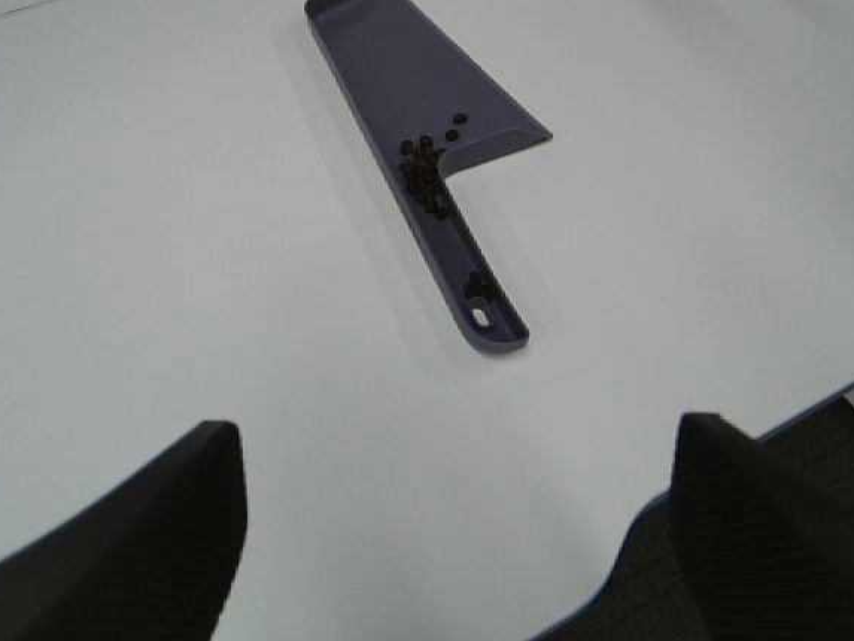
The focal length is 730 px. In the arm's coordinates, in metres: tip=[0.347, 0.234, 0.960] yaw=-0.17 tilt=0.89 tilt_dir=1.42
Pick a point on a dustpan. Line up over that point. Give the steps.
Dustpan: at (406, 72)
Going straight down, the gripper lands at: (452, 619)
Error right in the image ≈ -0.034 m
Error up in the image ≈ 0.360 m
Image right, in the arm's axes = (cos(yaw), sin(yaw)) = (cos(-0.17), sin(-0.17)) = (0.986, -0.169)
Image up, in the arm's axes = (-sin(yaw), cos(yaw)) = (0.169, 0.986)
Move = error right · image right + error up · image up = -0.034 · (0.986, -0.169) + 0.360 · (0.169, 0.986) = (0.027, 0.361) m
New position = tip + move = (0.347, 0.234) + (0.027, 0.361) = (0.374, 0.595) m
Distance to move = √(0.027² + 0.361²) = 0.362 m
Already lined up (within 0.02 m)? 0.362 ≥ 0.02, so no
